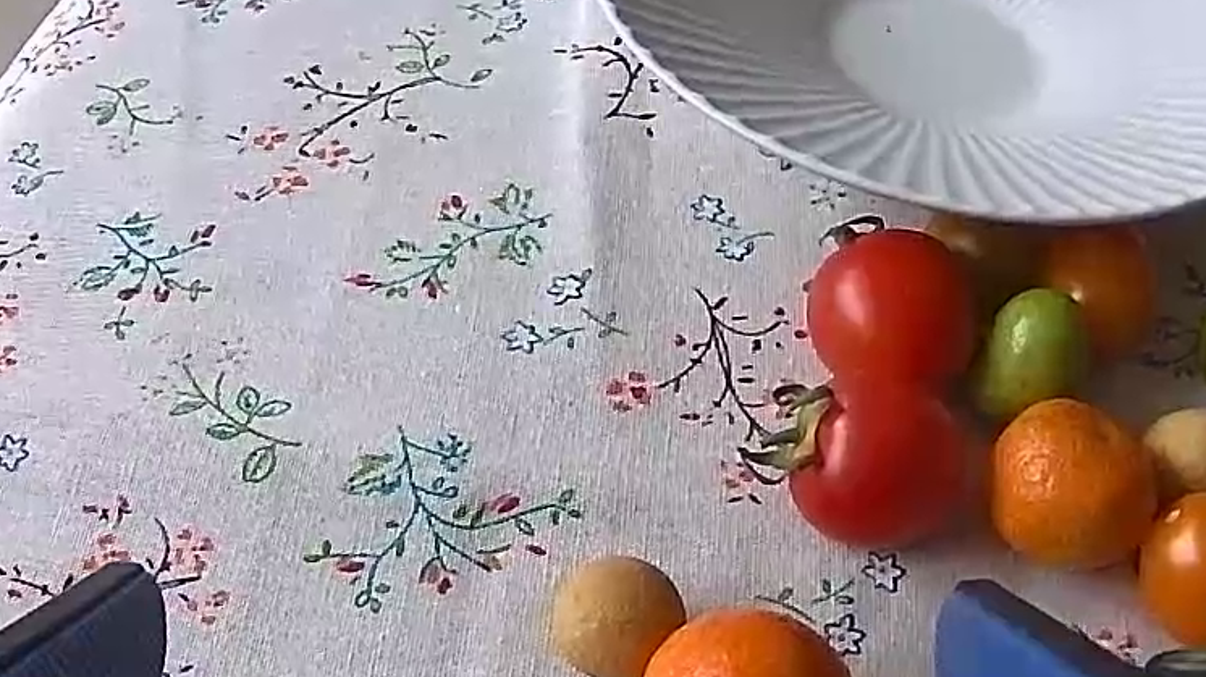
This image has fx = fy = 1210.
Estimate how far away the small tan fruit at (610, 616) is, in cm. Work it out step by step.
Actual size ≈ 2.3 cm
Opposite edges: (573, 666), (650, 564)
Size in pixels = sqrt((650 - 573)^2 + (666 - 564)^2) = 128 px
Depth = focal length * actual size / size in pixels = 1210 * 2.3 / 128 = 21.7 cm
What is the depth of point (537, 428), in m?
0.260
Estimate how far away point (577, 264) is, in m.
0.290
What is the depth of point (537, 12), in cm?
35.5
